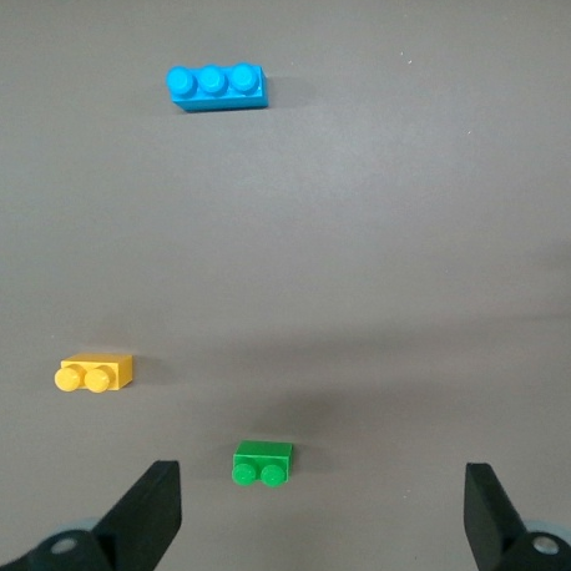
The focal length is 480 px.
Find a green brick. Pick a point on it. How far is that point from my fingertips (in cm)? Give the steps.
Where the fingertips would meet: at (325, 473), depth ≈ 16.4 cm
Green brick: at (258, 460), depth ≈ 54.4 cm
Ahead = object depth − fingertip depth = 54.4 − 16.4 = 38.0 cm
Right of the fingertips ≈ -9.9 cm
Down from the fingertips ≈ 12.9 cm
Distance = √(ahead² + right² + down²) = √(38.0² + (-9.9)² + 12.9²) = 41.3 cm
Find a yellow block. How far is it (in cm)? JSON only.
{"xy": [100, 373], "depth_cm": 51.6}
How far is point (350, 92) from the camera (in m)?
0.535
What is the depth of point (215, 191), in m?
0.544
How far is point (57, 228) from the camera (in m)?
0.543
